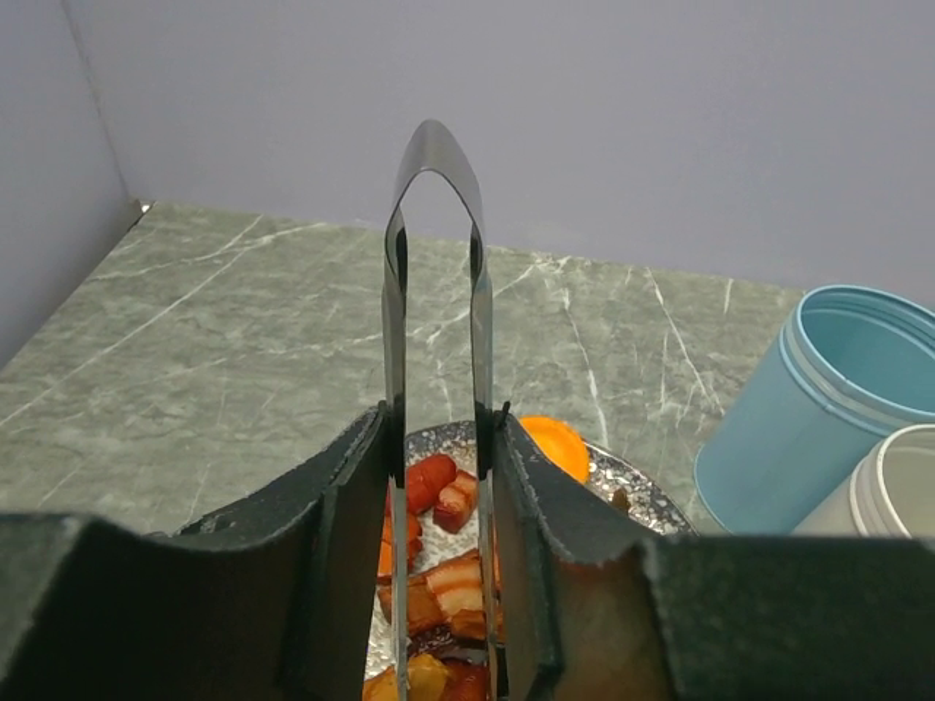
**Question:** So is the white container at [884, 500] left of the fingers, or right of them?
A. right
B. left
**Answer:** A

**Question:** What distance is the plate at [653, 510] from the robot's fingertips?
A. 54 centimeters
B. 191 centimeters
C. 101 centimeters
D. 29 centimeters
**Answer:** D

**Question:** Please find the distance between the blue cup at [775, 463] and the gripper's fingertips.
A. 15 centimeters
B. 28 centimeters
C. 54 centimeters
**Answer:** B

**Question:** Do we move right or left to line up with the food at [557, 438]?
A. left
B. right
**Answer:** B

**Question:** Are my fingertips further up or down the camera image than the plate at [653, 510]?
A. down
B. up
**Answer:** B

